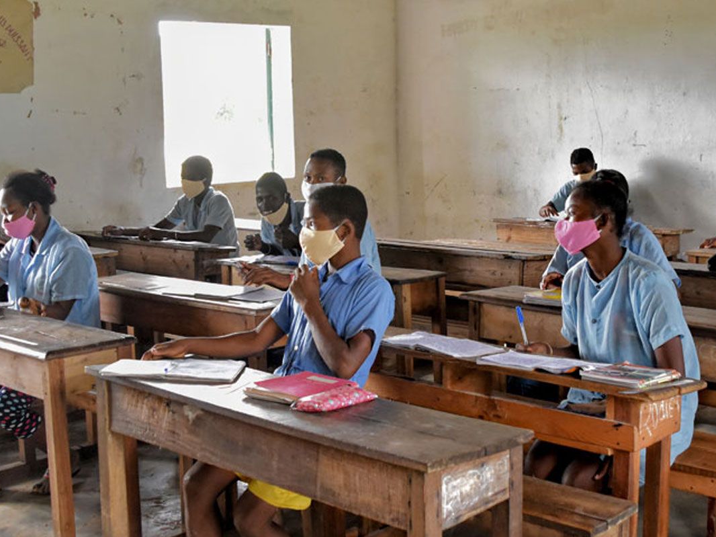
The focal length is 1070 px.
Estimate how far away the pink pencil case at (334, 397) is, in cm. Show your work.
Opposite edges: (294, 410), (368, 391)
Physical size ≈ 17.1 cm
Size in pixels = sqrt((368 - 294)^2 + (410 - 391)^2) = 76 px
Distance from the camera = focal length * physical size / size in pixels = 1070 * 17.1 / 76 = 240.8 cm
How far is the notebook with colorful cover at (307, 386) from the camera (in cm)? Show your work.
Opposite edges: (248, 397), (348, 380)
Physical size ≈ 23.7 cm
Size in pixels = sqrt((348 - 248)^2 + (397 - 380)^2) = 101 px
Distance from the camera = focal length * physical size / size in pixels = 1070 * 23.7 / 101 = 251.1 cm
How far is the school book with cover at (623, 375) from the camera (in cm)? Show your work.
Opposite edges: (582, 367), (679, 379)
Physical size ≈ 25.5 cm
Size in pixels = sqrt((679 - 582)^2 + (379 - 367)^2) = 98 px
Distance from the camera = focal length * physical size / size in pixels = 1070 * 25.5 / 98 = 278.4 cm
